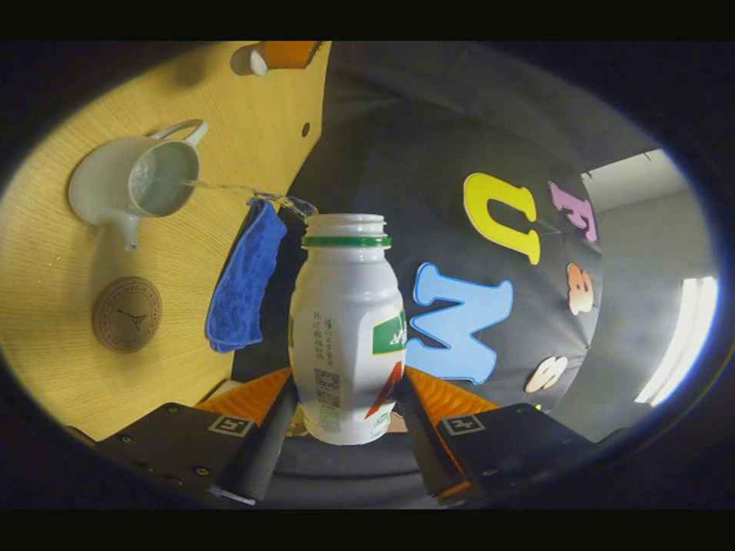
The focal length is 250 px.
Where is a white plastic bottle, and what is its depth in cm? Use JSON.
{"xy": [346, 339], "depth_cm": 10.1}
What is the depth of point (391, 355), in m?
0.110
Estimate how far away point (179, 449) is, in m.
0.052
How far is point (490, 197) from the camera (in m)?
0.530
